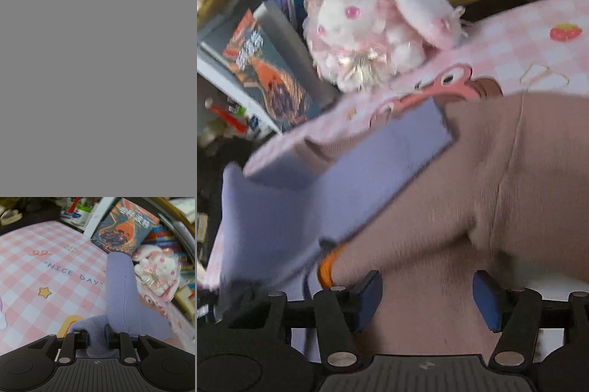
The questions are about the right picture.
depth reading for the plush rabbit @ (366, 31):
31.9 centimetres
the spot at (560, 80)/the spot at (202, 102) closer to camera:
the spot at (560, 80)
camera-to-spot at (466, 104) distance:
24.6 centimetres
